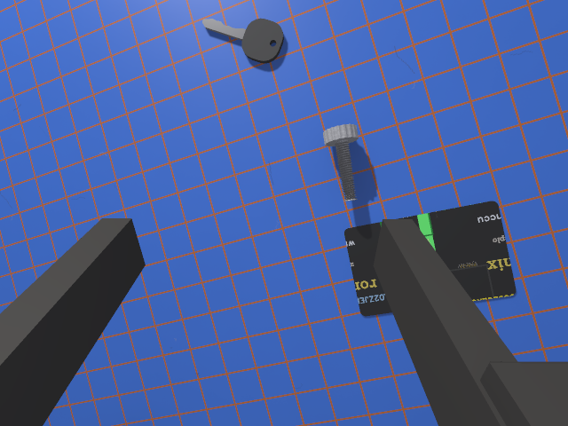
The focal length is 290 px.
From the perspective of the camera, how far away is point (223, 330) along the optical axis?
0.190 meters

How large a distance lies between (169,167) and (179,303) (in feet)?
0.298

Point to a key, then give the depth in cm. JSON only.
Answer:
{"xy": [253, 37], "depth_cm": 17.9}

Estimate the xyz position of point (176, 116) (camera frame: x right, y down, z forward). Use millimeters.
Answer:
(-71, -63, 192)

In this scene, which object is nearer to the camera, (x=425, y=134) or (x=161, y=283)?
(x=425, y=134)

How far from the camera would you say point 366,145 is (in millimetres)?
173

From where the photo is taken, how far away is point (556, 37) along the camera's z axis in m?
0.157

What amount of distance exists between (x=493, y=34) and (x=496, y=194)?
0.089m

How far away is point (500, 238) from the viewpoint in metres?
0.163

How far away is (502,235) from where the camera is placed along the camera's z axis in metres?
0.162

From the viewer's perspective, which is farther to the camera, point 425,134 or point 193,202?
point 193,202

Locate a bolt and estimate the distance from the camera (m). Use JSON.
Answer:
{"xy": [341, 142], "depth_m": 0.164}

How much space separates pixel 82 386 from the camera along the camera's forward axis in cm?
20.8

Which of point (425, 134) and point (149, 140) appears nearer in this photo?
point (425, 134)

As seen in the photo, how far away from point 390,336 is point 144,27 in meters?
0.253

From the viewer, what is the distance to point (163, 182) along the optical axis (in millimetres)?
194

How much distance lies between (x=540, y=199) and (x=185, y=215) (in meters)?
0.209

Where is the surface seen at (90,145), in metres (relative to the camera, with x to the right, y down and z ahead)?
(-0.134, -0.047, 0.202)

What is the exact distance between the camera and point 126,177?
7.81 inches

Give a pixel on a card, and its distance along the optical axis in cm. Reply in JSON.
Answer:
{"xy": [456, 243], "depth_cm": 16.6}
